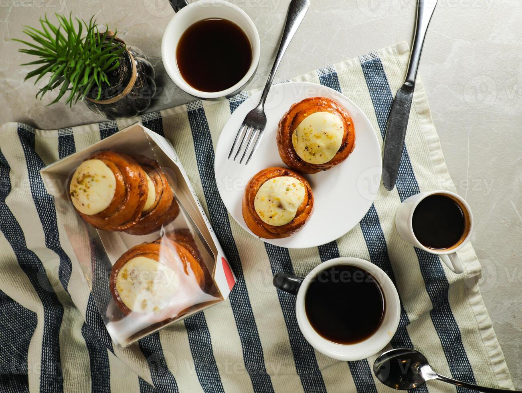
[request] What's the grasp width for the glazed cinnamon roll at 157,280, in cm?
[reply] 8 cm.
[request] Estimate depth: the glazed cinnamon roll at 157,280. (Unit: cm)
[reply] 42 cm.
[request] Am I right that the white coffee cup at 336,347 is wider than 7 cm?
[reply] Yes.
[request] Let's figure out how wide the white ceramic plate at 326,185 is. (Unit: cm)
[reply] 16 cm.
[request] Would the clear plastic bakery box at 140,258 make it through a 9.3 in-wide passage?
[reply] Yes.
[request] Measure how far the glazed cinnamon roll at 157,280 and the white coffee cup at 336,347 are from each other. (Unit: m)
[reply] 0.18 m.
